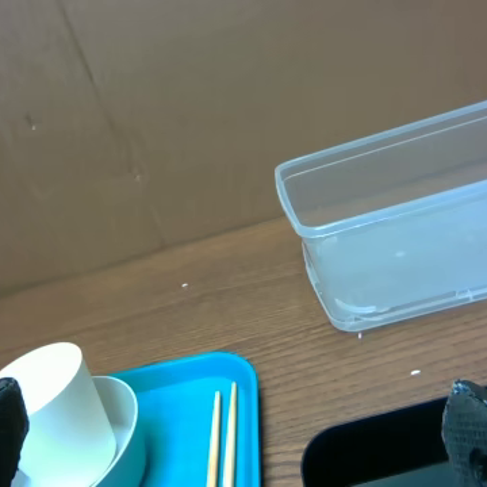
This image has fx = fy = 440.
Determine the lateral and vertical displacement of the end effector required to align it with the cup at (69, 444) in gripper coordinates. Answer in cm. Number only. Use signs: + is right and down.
-10.5, 16.1
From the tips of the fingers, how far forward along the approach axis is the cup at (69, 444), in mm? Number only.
126
